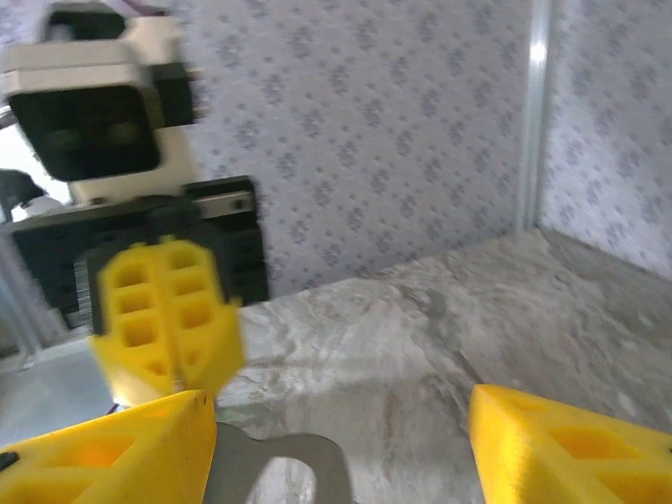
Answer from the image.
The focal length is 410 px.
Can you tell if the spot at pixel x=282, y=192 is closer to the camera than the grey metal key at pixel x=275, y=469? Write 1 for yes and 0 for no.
0
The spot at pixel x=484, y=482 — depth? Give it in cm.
8.6 cm
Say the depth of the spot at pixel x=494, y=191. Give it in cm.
89.6 cm
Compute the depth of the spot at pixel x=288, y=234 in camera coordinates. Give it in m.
0.783 m
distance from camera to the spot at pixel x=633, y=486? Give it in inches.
2.4 in
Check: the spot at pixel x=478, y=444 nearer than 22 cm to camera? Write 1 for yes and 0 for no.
1
